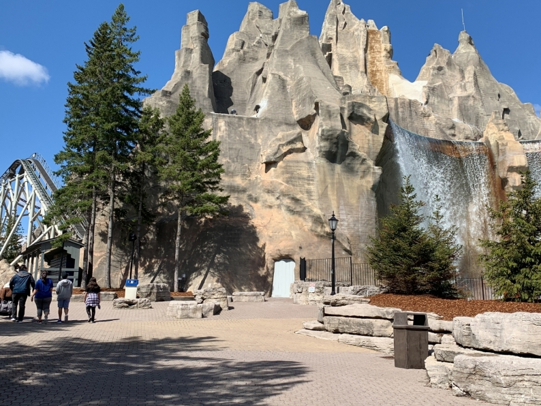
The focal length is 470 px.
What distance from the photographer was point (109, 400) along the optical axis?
5673mm

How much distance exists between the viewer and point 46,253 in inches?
1028

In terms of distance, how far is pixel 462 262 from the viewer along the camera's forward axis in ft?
112

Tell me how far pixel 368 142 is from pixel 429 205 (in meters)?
6.98

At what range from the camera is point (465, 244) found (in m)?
34.9

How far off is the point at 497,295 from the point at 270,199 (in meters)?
16.7

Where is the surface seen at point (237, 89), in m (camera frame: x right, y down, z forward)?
(-2.87, -9.94, 41.33)

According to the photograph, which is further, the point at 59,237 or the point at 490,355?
the point at 59,237

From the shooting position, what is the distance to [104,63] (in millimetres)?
27756

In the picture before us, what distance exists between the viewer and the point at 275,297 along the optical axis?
2599cm

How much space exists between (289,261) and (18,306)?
15661 millimetres

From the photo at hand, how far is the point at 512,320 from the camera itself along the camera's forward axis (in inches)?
259

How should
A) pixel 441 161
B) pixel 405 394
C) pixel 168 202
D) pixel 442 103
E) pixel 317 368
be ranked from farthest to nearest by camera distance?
pixel 442 103, pixel 441 161, pixel 168 202, pixel 317 368, pixel 405 394

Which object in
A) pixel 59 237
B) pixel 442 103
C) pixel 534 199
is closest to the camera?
pixel 534 199

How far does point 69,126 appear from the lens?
27542 mm

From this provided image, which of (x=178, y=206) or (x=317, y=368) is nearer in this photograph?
(x=317, y=368)

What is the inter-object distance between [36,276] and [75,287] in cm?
316

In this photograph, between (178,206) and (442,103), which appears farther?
(442,103)

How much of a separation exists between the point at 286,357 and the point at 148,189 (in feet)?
73.8

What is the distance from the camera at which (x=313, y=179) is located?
97.4 ft

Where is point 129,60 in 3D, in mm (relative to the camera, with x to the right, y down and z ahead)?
(-8222, -8340, 28025)

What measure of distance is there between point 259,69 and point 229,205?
16.6 meters

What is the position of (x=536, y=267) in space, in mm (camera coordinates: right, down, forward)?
(7607, 1844, 13126)
